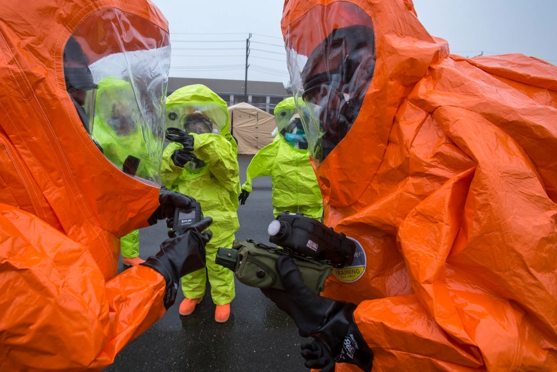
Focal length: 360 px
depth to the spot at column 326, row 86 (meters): 0.842
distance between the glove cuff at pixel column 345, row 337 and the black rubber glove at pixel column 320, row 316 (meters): 0.066
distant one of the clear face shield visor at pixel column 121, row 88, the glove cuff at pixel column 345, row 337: clear face shield visor
